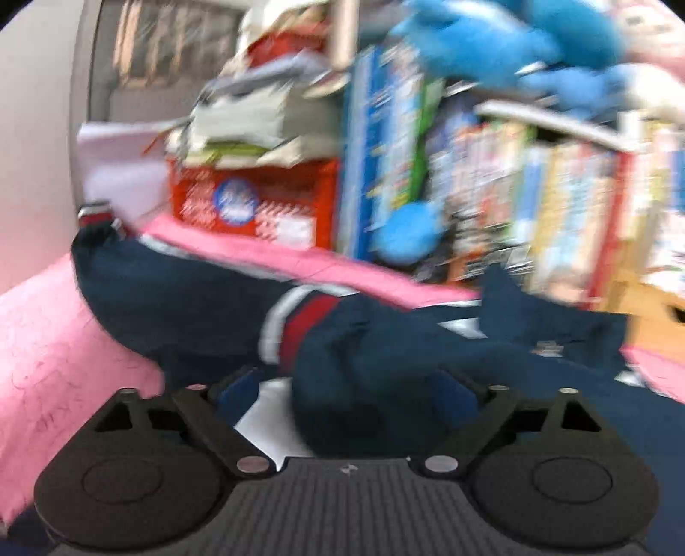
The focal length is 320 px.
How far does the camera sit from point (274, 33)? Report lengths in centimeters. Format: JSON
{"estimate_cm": 34.3}
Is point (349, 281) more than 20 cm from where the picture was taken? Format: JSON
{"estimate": true}
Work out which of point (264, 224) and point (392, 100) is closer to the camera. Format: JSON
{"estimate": "point (392, 100)"}
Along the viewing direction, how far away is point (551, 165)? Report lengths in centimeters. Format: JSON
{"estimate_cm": 30.0}
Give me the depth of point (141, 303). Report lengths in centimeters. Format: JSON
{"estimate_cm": 29.0}
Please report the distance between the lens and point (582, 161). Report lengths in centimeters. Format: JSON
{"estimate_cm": 27.3}
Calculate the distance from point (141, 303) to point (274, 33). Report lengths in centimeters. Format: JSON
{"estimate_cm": 41.2}
